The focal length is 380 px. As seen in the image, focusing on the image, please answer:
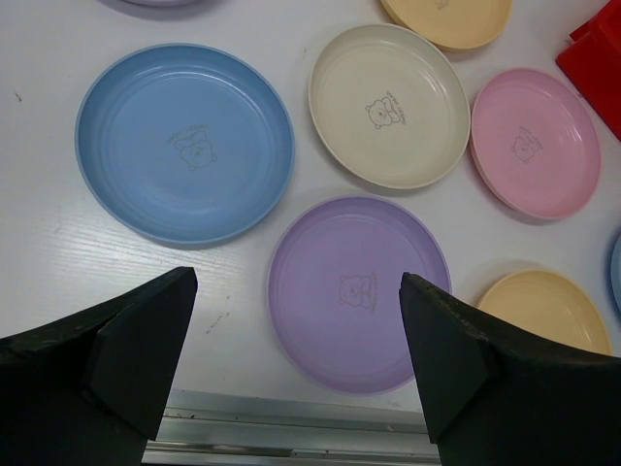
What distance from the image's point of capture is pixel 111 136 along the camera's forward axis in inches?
13.97

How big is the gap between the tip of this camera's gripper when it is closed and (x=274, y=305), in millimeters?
234

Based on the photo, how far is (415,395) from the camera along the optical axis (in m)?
0.403

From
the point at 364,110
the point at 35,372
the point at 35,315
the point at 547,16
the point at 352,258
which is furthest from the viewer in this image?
the point at 547,16

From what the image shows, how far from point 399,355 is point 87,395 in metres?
0.364

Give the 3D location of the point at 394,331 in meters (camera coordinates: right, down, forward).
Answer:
(0.090, 0.101, 0.406)

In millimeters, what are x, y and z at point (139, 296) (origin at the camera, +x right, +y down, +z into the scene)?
(-49, 17, 109)

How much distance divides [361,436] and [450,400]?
33.6cm

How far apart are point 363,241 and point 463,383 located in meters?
0.327

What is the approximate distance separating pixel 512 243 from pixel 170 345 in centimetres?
44.9

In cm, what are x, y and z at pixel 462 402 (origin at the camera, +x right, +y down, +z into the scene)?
(3.5, 3.8, 8.7)

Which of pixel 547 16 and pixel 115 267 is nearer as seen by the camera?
pixel 115 267

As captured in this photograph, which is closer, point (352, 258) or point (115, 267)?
point (115, 267)

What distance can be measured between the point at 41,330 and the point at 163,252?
283 mm

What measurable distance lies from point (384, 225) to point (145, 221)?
0.245 m

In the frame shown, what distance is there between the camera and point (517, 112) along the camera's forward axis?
49.6 centimetres

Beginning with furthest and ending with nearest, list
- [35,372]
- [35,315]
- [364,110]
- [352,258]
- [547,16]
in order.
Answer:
[547,16] → [364,110] → [352,258] → [35,315] → [35,372]

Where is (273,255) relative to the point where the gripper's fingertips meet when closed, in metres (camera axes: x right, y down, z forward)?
(-0.031, 0.002, 0.225)

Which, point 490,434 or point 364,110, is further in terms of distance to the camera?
point 364,110

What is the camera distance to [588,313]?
454 millimetres

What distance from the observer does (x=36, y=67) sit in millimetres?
354

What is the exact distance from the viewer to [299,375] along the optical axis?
14.69 inches

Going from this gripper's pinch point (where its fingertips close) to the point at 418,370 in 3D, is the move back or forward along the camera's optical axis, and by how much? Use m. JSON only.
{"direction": "back", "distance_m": 0.027}

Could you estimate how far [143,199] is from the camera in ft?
1.167

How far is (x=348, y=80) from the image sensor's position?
0.437 meters

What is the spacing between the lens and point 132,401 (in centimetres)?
10.0

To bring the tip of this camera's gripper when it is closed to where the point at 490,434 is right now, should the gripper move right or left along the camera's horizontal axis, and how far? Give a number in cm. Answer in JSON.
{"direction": "right", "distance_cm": 4.2}
